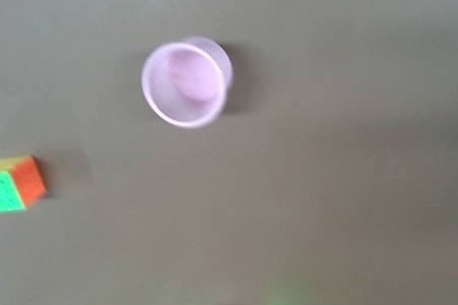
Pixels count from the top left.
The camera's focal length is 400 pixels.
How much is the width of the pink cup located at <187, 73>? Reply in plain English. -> Edge to edge, the pink cup located at <187, 73> spans 9.1 centimeters.
